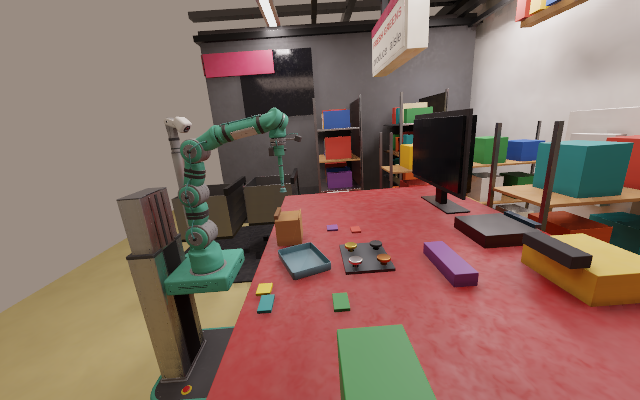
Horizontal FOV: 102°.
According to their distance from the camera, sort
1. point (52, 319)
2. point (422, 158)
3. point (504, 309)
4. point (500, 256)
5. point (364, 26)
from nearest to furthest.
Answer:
point (504, 309)
point (500, 256)
point (422, 158)
point (52, 319)
point (364, 26)

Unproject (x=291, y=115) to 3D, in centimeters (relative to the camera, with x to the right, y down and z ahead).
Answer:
(-42.6, -126.4, 390.2)

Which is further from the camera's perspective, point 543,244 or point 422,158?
point 422,158

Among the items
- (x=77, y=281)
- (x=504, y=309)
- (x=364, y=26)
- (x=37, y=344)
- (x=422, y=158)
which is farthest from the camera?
(x=364, y=26)

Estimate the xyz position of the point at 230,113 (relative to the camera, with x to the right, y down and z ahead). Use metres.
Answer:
(-1.337, -1.292, 3.898)

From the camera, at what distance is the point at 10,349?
1.983 meters

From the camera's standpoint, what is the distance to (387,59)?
2304 millimetres

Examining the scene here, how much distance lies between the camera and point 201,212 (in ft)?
3.925

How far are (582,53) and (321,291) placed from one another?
10.749 feet

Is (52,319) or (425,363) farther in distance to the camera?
(52,319)

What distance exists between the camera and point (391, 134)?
238.4 cm

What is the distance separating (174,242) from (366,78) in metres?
3.499

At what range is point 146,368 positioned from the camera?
1.735 metres

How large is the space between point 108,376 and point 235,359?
5.685ft

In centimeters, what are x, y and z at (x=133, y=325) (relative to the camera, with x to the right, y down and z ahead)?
(-153.4, 103.2, 214.6)

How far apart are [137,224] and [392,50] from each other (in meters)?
2.183

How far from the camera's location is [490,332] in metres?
0.678

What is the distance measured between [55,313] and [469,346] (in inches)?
131.27

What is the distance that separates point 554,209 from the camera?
207.1 cm

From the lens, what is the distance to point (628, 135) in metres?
1.550

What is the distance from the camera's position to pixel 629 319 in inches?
27.10

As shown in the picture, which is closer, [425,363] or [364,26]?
[425,363]

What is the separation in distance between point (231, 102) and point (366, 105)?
6.590 feet
